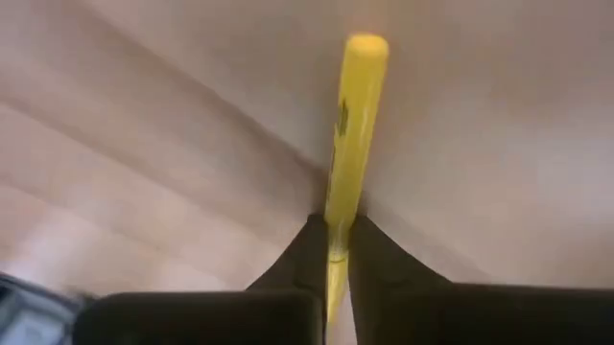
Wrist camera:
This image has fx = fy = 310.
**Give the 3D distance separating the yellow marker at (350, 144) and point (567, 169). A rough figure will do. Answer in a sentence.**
A string stretched from the yellow marker at (350, 144) to point (567, 169) would measure 6 cm.

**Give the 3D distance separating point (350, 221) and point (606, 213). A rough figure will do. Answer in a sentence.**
A string stretched from point (350, 221) to point (606, 213) would measure 7 cm.

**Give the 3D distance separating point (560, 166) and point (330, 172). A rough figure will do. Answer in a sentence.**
A string stretched from point (560, 166) to point (330, 172) would measure 6 cm.

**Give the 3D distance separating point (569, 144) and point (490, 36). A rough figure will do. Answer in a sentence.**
A string stretched from point (569, 144) to point (490, 36) would measure 4 cm.

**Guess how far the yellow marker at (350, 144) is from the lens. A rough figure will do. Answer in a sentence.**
The yellow marker at (350, 144) has a depth from the camera of 8 cm.

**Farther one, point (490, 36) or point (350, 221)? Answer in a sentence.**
Of the two, point (490, 36) and point (350, 221), the farther is point (350, 221).

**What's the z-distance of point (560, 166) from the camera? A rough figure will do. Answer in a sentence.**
From the lens, point (560, 166) is about 8 cm away.

